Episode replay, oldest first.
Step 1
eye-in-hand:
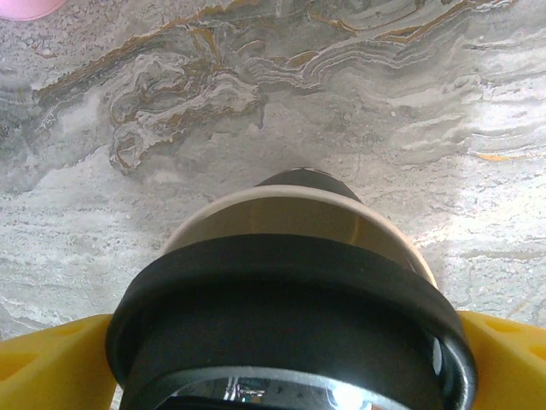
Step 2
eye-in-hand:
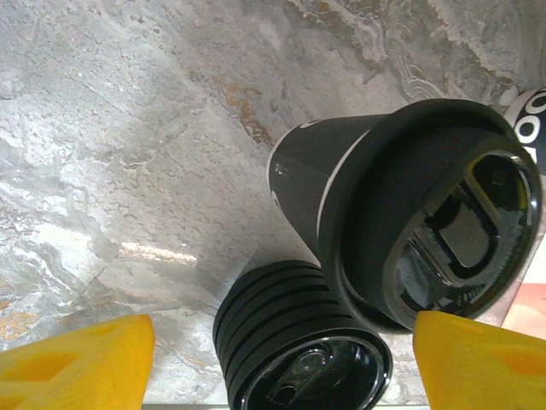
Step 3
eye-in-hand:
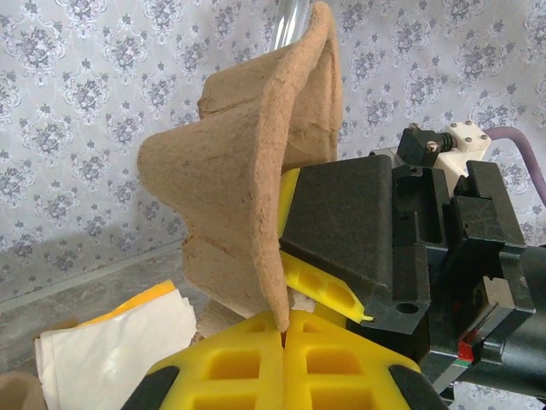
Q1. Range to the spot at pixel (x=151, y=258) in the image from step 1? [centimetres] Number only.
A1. 22.7

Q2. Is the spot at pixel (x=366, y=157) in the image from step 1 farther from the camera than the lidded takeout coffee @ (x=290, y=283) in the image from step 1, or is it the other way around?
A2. spot at pixel (x=366, y=157) in the image from step 1

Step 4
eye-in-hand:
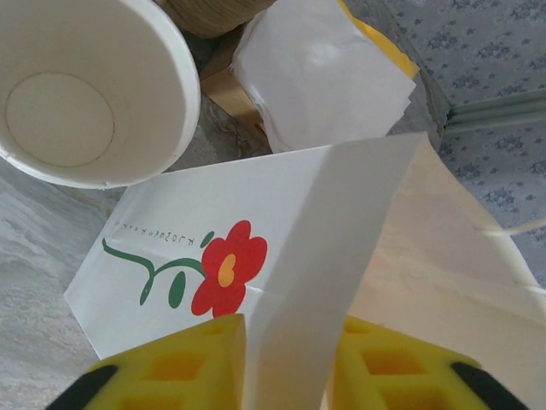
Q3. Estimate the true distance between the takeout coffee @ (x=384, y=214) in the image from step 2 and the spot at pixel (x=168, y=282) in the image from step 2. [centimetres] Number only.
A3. 15.4

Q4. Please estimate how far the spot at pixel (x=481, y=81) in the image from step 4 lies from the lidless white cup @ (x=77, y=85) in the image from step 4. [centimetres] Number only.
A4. 69.9

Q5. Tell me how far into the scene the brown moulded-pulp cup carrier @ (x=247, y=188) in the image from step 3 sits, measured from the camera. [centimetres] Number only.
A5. 7.1

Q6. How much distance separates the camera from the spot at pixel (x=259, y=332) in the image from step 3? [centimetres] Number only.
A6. 7.7

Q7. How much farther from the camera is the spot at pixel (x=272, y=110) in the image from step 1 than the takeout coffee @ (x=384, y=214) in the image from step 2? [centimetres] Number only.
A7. 9.0

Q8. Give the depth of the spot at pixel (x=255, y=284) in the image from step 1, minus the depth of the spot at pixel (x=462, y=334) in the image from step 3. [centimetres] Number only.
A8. -3.9

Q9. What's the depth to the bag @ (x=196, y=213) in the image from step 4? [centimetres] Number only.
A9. 16.6

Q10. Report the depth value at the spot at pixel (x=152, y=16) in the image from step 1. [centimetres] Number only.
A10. 18.3

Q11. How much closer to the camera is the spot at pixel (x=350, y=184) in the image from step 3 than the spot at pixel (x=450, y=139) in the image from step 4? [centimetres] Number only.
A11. 63.2

